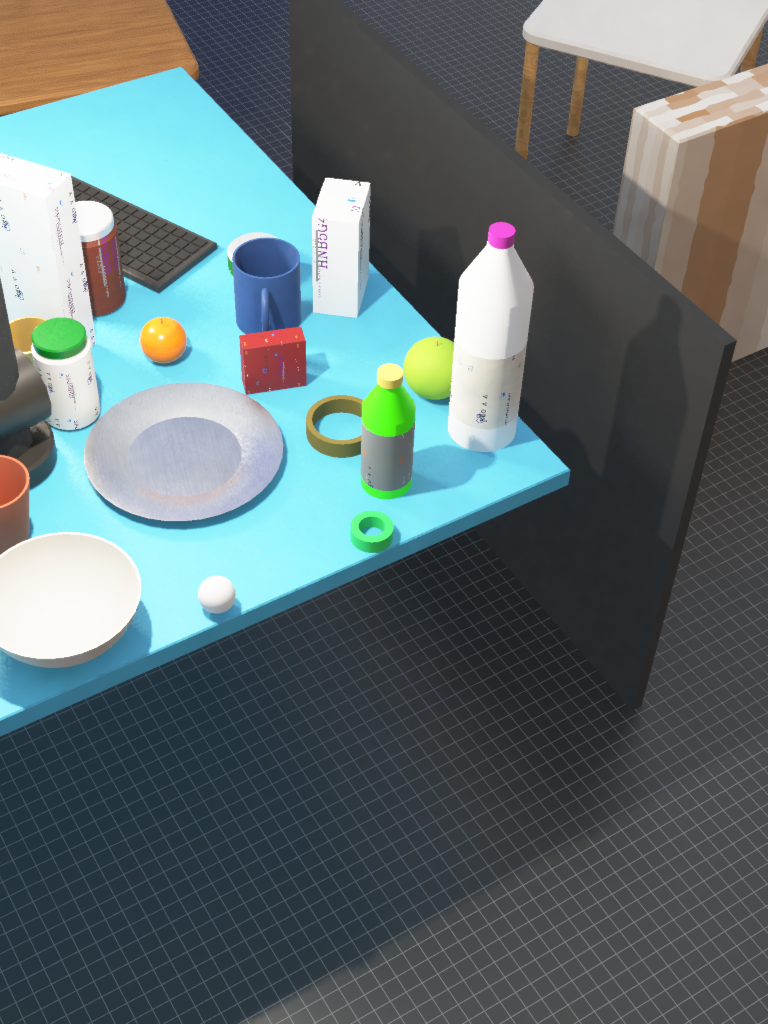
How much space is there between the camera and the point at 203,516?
1759mm

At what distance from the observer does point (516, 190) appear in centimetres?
212.5

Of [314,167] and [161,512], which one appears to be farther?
[314,167]

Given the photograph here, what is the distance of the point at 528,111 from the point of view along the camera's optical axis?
313.5 cm

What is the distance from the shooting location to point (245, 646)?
2478mm

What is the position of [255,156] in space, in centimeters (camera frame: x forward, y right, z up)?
(231.1, -20.2, 55.9)

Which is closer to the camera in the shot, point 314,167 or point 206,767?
point 206,767

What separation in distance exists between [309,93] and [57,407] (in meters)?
1.009

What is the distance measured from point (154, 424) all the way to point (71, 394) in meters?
0.115

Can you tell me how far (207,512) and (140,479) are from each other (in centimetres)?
11.0

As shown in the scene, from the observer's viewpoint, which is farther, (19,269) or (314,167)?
(314,167)

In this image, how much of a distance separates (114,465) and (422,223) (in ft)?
2.699

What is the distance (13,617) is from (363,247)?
2.345 feet

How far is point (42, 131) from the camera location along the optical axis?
7.691 feet

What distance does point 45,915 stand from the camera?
2132mm

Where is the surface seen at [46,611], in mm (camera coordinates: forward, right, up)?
(1669, -383, -113)

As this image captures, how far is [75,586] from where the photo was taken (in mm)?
1685

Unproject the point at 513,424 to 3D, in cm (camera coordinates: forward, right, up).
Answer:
(186.2, 16.4, 11.1)

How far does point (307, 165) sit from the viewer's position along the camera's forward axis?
8.914ft

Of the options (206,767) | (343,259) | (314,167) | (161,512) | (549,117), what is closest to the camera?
(161,512)

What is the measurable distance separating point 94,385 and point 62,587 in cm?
29.9

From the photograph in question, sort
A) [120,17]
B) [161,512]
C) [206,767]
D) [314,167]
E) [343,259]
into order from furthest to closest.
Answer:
[120,17], [314,167], [206,767], [343,259], [161,512]

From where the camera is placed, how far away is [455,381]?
71.59 inches
